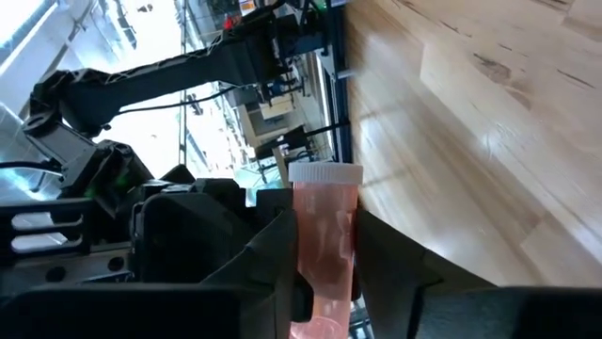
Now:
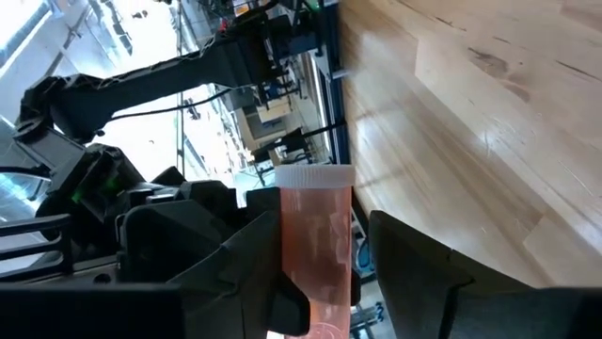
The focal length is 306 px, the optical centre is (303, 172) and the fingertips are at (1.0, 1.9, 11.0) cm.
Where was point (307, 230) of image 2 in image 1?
[315, 226]
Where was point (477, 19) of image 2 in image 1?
[482, 26]
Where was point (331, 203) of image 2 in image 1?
[339, 201]
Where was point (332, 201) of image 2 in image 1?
[340, 198]
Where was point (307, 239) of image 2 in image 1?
[315, 235]
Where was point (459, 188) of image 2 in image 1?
[460, 190]
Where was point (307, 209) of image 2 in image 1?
[316, 206]
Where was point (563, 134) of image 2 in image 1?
[563, 141]
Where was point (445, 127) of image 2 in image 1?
[448, 130]
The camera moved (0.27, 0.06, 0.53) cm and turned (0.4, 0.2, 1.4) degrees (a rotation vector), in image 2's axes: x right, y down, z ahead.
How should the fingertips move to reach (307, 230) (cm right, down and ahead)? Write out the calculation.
In image 1: (315, 226)
Lens distortion: small
Without the rotation = (315, 226) rotated by (-0.4, -0.2, -1.4) degrees = (315, 228)
Shift in x = 315 - 307 = 8 px, too small to triangulate
Depth ~ 9.9 cm
Right of the camera = (x - centre x) * depth / focal length = (307 - 303) * 9.9 / 306 = 0.1 cm
Down from the camera = (y - centre y) * depth / focal length = (230 - 172) * 9.9 / 306 = 1.9 cm
From the fingertips = (right, down, depth) - fingertips = (0.1, 1.9, 9.9) - (1.0, 1.9, 11.0) = (-0.9, 0.0, -1.1) cm
Would the fingertips close on that exact spot? yes
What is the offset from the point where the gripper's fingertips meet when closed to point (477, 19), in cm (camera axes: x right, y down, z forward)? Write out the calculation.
In image 1: (482, 26)
Lens distortion: small
Without the rotation = (482, 26) rotated by (-0.4, -0.2, -1.4) degrees = (476, 25)
Shift in y = 25 - 19 = 6 px, too small to triangulate
Depth ~ 17.7 cm
Right of the camera ~ 10.2 cm
Down from the camera ~ -9.0 cm
From the fingertips = (right, down, depth) - fingertips = (10.2, -9.0, 17.7) - (1.0, 1.9, 11.0) = (9.2, -10.9, 6.7) cm
Would the fingertips close on that exact spot? no
